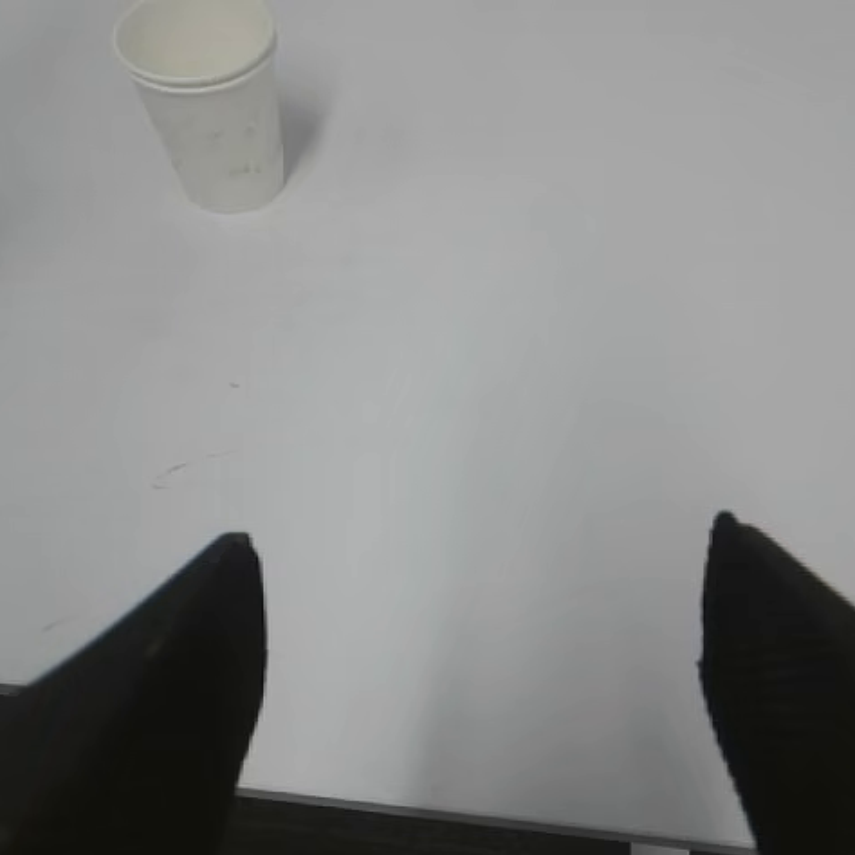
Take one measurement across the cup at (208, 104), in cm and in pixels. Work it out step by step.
True size ≈ 5.9 cm
Opposite edges: (145, 109), (277, 100)
Size in pixels = √((277 - 145)² + (109 - 100)²) = 132 px
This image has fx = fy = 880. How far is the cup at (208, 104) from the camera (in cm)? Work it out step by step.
Depth = focal length × true size / size in pixels = 880 × 5.9 / 132 = 39.3 cm
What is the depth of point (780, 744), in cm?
9.5
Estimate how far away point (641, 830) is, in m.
0.30
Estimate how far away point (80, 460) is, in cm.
37.6
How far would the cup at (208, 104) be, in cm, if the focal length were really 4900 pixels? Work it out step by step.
Depth = focal length × true size / size in pixels = 4900 × 5.9 / 132 = 219.0 cm
